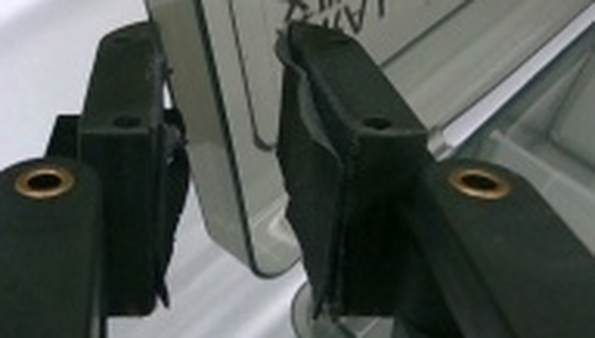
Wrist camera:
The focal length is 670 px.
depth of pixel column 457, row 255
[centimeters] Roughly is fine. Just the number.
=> 7
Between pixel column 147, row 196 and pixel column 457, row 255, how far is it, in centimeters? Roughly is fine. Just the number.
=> 3
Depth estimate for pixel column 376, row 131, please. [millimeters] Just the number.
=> 79
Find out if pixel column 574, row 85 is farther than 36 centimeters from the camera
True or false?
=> False
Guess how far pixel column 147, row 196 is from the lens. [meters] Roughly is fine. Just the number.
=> 0.08
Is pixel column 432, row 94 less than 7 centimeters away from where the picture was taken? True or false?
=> False
